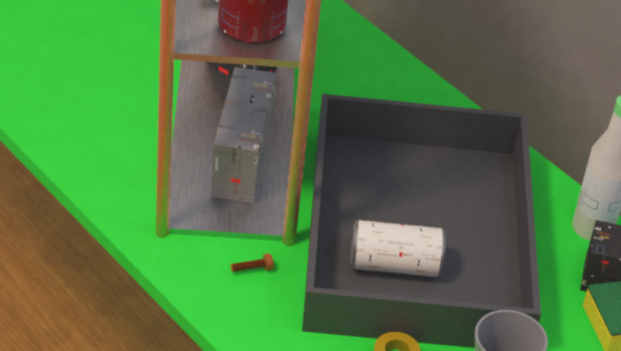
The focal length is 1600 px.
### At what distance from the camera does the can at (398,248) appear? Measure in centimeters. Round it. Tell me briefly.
The can at (398,248) sits 213 centimetres from the camera.

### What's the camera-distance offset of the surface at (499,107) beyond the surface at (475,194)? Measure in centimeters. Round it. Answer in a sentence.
From the viewpoint, the surface at (499,107) is farther than the surface at (475,194) by approximately 48 centimetres.

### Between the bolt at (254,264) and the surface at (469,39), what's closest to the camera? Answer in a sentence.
Between the bolt at (254,264) and the surface at (469,39), the lens is nearest to the bolt at (254,264).

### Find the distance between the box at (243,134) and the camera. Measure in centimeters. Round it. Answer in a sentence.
Looking through the camera, the box at (243,134) is about 220 centimetres away.

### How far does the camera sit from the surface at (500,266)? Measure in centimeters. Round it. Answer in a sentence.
From the viewpoint of this photo, the surface at (500,266) is 220 centimetres away.

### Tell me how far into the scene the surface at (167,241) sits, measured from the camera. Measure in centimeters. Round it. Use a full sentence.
The distance from the camera to the surface at (167,241) comes out to 219 centimetres.

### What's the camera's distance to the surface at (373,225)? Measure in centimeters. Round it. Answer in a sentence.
In this image, the depth of the surface at (373,225) is roughly 214 centimetres.

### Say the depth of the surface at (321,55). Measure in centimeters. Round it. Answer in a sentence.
The photo places the surface at (321,55) at a depth of 252 centimetres.

